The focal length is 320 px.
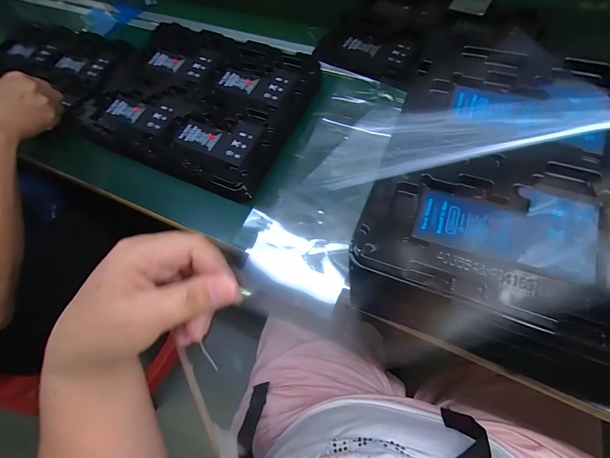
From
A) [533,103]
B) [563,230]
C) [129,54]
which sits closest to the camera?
[563,230]

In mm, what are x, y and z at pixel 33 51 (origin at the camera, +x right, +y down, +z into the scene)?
(-471, -308, 563)

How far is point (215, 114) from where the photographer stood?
16.63 inches

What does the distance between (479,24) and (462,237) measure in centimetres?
42.7

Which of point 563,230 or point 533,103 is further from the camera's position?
point 533,103

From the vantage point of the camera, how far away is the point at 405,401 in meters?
0.39

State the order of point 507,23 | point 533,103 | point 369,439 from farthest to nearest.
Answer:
point 507,23, point 369,439, point 533,103

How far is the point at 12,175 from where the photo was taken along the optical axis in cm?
38.7

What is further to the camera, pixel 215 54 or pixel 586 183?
pixel 215 54

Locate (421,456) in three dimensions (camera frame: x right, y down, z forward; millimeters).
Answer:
(103, 202, 288)

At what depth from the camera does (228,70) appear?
0.45 meters

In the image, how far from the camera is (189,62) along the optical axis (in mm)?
466

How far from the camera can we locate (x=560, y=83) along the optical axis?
0.24 meters

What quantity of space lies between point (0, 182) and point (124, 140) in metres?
0.14

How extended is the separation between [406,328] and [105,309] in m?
0.26

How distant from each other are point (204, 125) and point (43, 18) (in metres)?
0.50

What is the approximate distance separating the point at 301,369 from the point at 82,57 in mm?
626

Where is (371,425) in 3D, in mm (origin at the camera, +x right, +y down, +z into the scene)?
(69, 204, 337)

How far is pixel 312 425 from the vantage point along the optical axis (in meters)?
0.36

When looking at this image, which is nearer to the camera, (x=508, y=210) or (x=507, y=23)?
(x=508, y=210)

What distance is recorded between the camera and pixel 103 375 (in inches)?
8.02

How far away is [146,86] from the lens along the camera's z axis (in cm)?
44.9

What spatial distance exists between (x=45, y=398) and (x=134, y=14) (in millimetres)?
659
